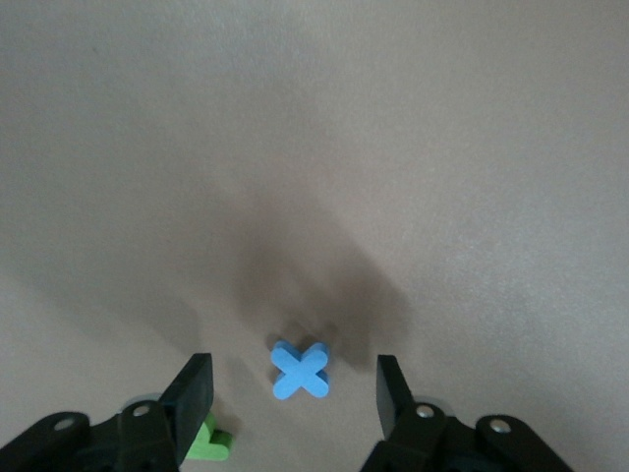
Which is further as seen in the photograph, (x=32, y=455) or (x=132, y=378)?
(x=132, y=378)

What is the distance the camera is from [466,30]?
5.45 inches

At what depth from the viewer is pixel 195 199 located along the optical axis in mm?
157

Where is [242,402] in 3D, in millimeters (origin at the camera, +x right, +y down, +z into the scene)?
(-35, 74, 174)

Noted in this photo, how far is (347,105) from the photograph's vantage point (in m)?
0.15

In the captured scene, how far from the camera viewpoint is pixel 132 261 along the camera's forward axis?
0.16m

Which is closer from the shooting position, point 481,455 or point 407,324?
point 481,455

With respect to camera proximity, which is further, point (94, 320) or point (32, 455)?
point (94, 320)

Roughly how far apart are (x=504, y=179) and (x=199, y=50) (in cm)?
12.8

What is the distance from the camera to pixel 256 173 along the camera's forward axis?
0.504 feet

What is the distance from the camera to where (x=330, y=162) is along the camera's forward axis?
15.1 centimetres

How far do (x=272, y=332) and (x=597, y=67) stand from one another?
0.16 m

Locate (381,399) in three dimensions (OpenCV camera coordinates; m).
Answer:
(0.024, 0.060, 0.143)

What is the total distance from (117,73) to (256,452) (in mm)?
176

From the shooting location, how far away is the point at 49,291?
0.17 meters

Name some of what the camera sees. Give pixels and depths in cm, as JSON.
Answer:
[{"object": "green letter", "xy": [211, 442], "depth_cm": 17.2}]

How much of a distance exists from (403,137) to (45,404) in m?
0.20

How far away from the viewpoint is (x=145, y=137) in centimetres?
15.4
